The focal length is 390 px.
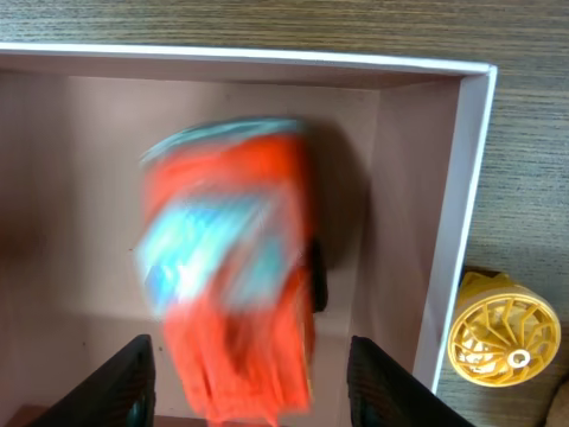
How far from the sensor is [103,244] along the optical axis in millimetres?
191

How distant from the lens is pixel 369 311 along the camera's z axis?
0.599 feet

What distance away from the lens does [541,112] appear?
183 millimetres

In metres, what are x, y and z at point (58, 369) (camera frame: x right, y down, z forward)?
(-0.129, 0.089, 0.210)

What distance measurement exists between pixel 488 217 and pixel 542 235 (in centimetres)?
2.9

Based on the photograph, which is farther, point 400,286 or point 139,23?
point 139,23

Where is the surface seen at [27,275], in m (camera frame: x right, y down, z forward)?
(-0.137, 0.033, 0.195)

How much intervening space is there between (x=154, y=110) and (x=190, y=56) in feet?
0.301

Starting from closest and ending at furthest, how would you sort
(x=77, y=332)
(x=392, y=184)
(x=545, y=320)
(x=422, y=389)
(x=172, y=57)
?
(x=422, y=389) < (x=172, y=57) < (x=392, y=184) < (x=545, y=320) < (x=77, y=332)

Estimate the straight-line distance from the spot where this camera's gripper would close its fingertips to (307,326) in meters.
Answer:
0.043

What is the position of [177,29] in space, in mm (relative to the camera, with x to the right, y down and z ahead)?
(-48, -82, 168)

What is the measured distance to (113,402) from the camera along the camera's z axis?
6.5 centimetres

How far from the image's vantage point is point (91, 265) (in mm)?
194

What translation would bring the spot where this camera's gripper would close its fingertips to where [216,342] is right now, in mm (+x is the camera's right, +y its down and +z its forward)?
(-16, 9, 34)

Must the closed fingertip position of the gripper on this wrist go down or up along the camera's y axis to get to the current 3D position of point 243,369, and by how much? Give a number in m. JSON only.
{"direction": "down", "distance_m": 0.018}

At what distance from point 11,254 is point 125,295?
0.209 feet

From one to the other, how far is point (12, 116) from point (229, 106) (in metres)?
0.105

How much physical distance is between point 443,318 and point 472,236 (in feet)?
0.328

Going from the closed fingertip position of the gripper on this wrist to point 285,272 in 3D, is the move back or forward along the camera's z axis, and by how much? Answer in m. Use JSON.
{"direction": "forward", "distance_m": 0.036}

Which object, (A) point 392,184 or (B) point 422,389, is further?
(A) point 392,184

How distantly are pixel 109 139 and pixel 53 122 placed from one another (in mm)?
28

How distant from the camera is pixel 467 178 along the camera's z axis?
0.332 feet

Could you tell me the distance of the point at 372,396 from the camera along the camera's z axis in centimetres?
7.7

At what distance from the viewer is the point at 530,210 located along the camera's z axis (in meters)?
0.194

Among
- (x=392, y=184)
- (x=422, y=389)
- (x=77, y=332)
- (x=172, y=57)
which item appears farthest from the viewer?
(x=77, y=332)

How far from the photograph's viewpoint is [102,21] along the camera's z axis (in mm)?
166
